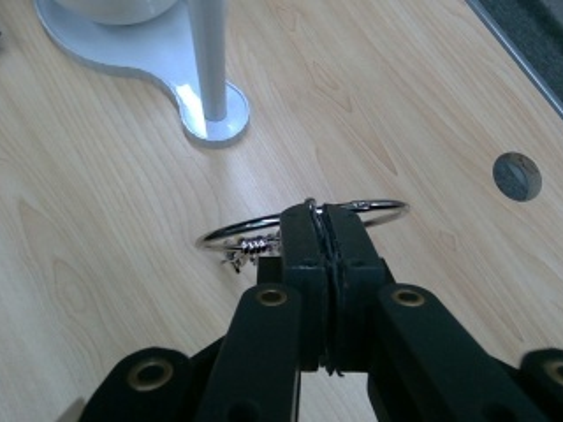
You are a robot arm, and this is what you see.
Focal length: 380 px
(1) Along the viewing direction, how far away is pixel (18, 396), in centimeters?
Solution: ~26 cm
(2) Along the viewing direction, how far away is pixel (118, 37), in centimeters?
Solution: ~33 cm
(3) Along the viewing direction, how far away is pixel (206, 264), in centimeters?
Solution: ~30 cm
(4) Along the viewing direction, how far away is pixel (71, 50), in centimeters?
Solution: ~32 cm
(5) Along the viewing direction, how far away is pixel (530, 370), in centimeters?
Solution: ~6 cm
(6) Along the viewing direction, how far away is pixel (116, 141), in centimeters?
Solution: ~32 cm
